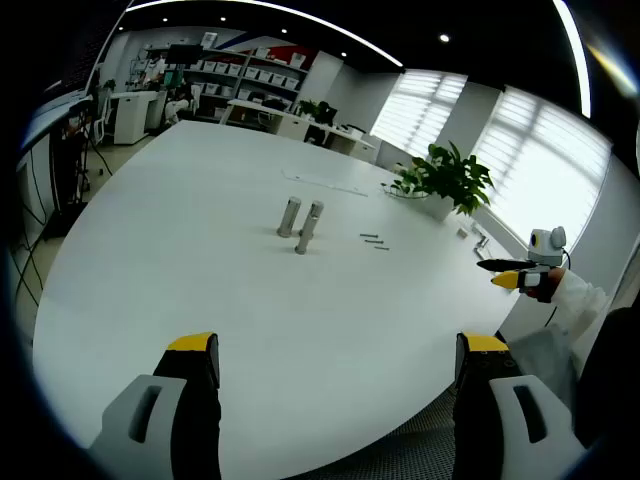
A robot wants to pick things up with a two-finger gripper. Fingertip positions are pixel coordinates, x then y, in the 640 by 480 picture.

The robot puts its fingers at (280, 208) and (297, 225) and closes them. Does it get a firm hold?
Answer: Yes

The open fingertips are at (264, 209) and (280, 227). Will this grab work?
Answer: No

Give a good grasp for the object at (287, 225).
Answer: [[277, 212], [301, 221]]

